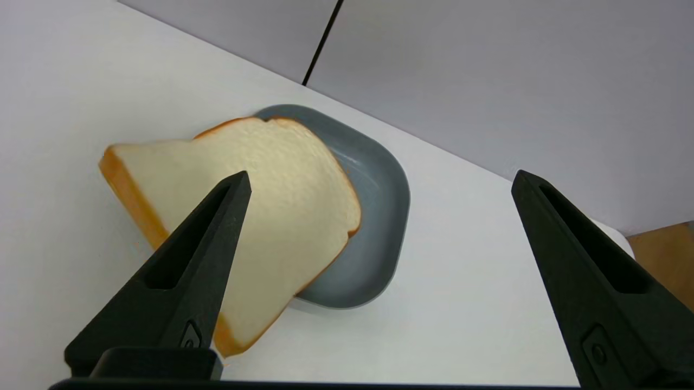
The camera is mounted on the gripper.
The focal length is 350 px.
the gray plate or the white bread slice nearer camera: The white bread slice
